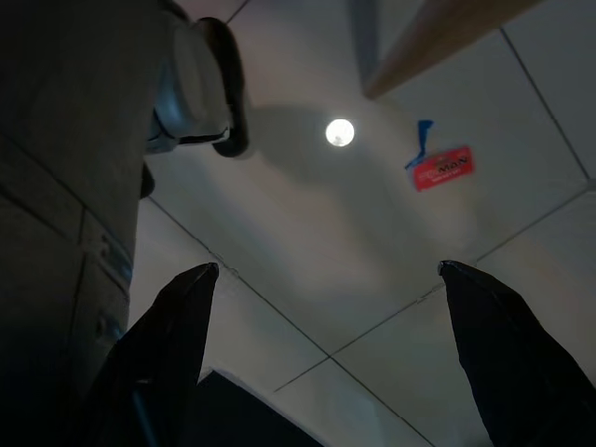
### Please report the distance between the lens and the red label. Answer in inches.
23.4 inches.

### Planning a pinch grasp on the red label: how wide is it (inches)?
1.8 inches.

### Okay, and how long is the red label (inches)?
3.7 inches.

